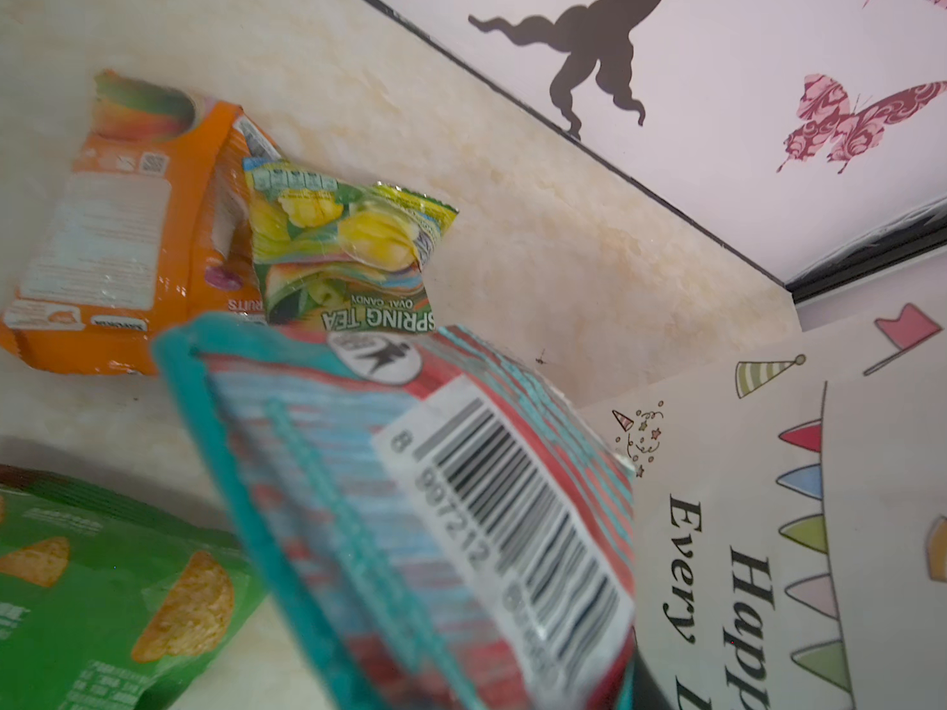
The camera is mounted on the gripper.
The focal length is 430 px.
If the green packet @ (x=47, y=604) and the green-yellow packet @ (x=346, y=245) were towed in a line straight toward the camera, would the green-yellow packet @ (x=346, y=245) be in front?
no
Suppose a lens blur is added that grows stronger with distance from the camera. Which of the orange packet @ (x=125, y=231) or the green packet @ (x=47, y=604) would be less blurred?
the green packet
Would the horizontal pixel coordinate of the centre be smaller than that of the orange packet @ (x=125, y=231)?
no
In a top-to-bottom list of what's in the photo, would the orange packet @ (x=125, y=231) be placed ahead of the green packet @ (x=47, y=604)?
yes
To slide the orange packet @ (x=125, y=231) until it touches the green-yellow packet @ (x=346, y=245), which way, left or right, must the orange packet @ (x=125, y=231) be pushed as seen in the image?
right
Which way, rightward or leftward in the camera's view, must the green packet @ (x=47, y=604) be slid to knock into the green-yellow packet @ (x=346, y=245)?
rightward
